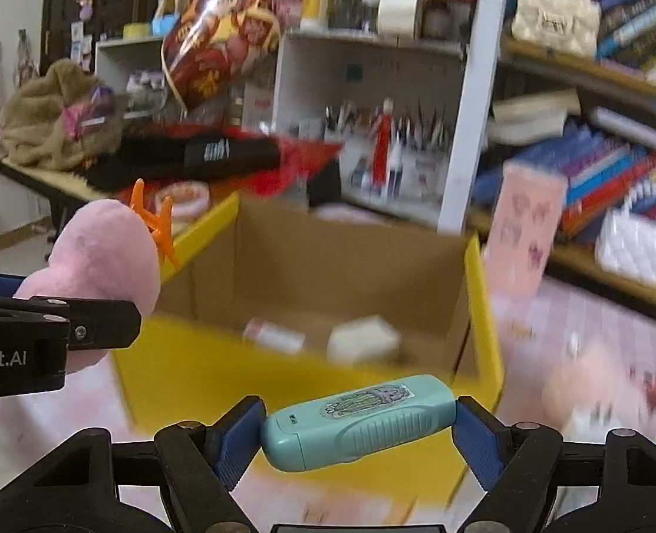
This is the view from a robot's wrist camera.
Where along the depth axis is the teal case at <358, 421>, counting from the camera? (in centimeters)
12.3 centimeters
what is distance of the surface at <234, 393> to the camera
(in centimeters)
24.5 centimeters
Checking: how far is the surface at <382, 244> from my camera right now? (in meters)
0.409 meters
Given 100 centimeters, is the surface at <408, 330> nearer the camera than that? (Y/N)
Y
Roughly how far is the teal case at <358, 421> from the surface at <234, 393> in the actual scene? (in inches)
5.5 inches
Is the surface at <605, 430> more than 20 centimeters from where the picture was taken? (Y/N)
Y
